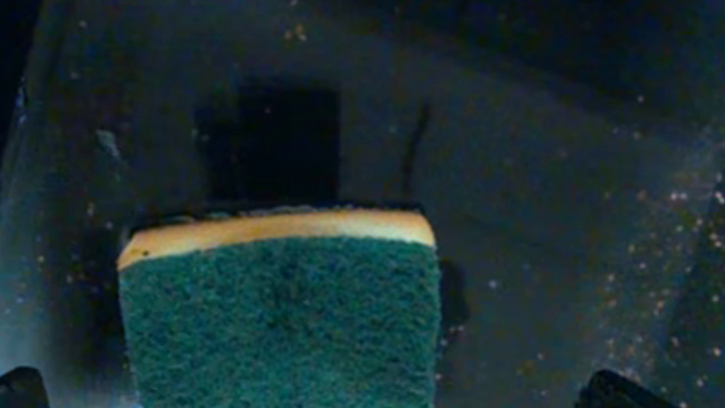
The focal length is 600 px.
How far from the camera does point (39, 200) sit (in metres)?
0.12

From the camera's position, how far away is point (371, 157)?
0.419 ft

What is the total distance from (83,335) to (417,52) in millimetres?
91

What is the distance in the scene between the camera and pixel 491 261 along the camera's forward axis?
13.5 centimetres

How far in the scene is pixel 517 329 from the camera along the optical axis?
0.14 metres

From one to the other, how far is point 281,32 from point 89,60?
1.53 inches

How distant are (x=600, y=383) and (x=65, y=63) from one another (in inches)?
4.38

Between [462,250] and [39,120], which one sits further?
[462,250]

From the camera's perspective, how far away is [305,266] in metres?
0.09

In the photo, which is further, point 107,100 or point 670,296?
point 670,296

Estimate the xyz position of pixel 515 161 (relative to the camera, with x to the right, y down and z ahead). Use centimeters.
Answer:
(3.3, -0.9, 13.4)

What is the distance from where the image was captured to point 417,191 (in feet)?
0.43

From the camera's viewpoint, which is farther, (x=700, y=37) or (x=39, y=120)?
(x=700, y=37)

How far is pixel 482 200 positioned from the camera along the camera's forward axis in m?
0.13

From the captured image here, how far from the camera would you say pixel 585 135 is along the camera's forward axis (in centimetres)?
13.6

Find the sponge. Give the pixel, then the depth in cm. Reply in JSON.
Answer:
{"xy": [281, 357], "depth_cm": 9.5}

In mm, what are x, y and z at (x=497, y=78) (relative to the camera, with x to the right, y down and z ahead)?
(29, -27, 131)
